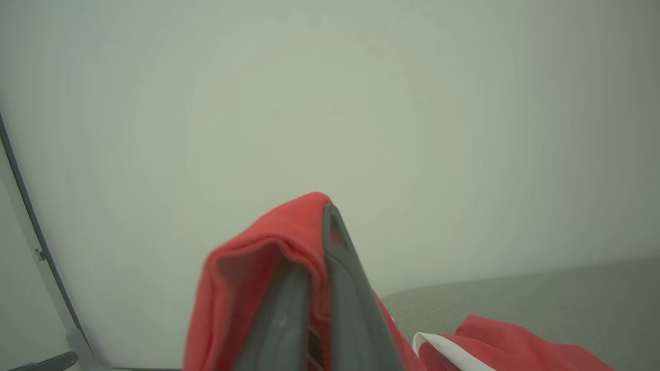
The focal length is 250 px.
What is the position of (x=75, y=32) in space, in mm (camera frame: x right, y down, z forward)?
(-553, -369, 513)

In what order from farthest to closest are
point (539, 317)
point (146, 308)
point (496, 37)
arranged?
1. point (146, 308)
2. point (496, 37)
3. point (539, 317)

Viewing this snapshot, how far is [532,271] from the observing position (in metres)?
0.558

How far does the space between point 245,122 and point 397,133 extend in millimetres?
326

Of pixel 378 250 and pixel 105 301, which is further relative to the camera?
pixel 105 301

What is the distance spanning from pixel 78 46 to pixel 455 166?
855 mm

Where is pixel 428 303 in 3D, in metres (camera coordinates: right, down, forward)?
(0.186, 0.192, 0.482)

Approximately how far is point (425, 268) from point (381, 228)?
0.469 ft

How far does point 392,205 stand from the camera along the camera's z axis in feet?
1.850

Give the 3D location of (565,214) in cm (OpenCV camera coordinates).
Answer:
(49.3, 2.3, 51.8)

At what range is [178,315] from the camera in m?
0.715

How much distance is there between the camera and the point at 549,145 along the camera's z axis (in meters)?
0.491

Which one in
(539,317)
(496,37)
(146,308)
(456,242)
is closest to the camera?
(539,317)

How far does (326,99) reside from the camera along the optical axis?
20.44 inches

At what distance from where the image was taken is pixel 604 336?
34.9 cm

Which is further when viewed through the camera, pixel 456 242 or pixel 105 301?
pixel 105 301

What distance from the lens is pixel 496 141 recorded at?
50.2 cm

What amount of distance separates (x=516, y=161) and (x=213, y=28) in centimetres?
66.3

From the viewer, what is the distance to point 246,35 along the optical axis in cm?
49.4

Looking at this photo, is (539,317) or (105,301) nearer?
(539,317)

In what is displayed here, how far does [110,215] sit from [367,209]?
0.673 meters

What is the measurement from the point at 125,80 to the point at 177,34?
0.162m

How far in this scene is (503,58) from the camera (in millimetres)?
463
